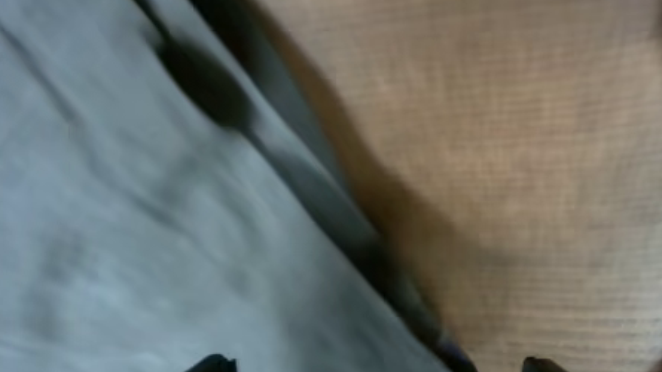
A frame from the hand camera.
### what is distance of the point at 521,295 to the camera
Roughly is fine.
5 in

### Any idea how far the point at 600,215 is from the point at 521,295? Roughly is fine.
1 in

### Estimate how far from the lens the point at 635,185 is. Roughly is fine.
4 in

### Does the camera see the point at 554,146 from a shorter distance than the point at 335,308?
yes

